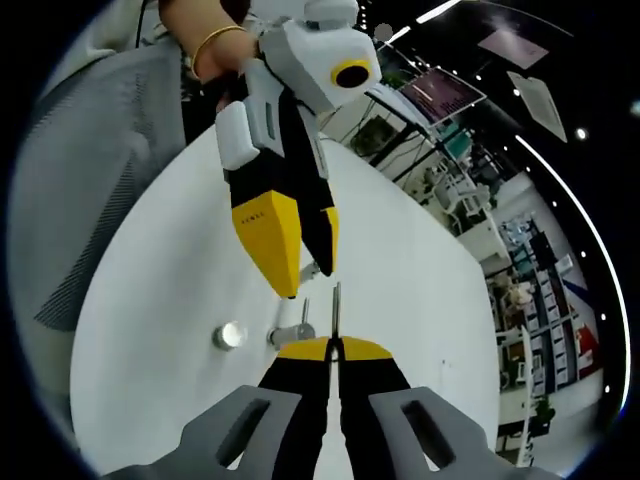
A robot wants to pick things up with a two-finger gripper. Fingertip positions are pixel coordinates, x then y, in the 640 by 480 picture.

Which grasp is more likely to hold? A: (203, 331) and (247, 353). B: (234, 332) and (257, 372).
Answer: A

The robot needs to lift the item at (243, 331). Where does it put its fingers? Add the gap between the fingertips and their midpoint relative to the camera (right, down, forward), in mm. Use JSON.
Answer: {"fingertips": [[218, 314], [238, 358]], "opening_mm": 40, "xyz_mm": [-85, 77, 150]}

